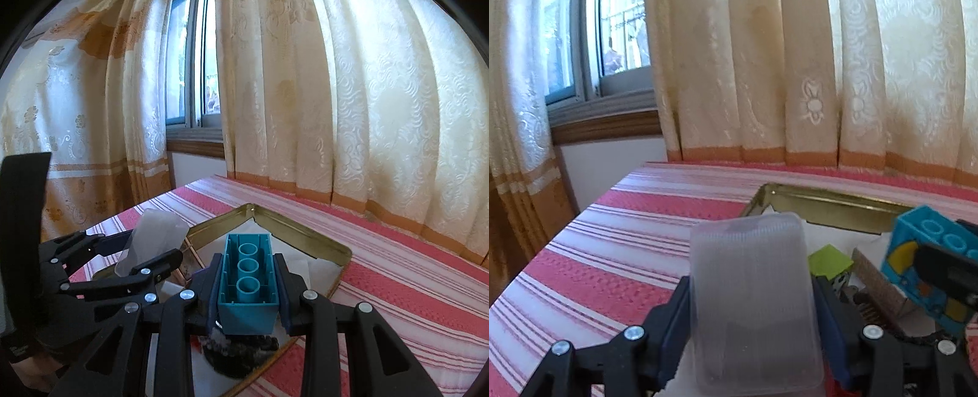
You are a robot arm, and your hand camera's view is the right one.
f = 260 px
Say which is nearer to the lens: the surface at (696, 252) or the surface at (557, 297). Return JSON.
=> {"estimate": "surface at (696, 252)"}
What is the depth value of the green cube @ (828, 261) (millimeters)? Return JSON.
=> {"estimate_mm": 200}
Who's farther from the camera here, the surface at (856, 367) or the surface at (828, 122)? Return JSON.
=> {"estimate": "surface at (828, 122)"}
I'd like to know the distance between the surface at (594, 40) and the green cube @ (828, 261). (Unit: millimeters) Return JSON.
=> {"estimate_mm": 816}
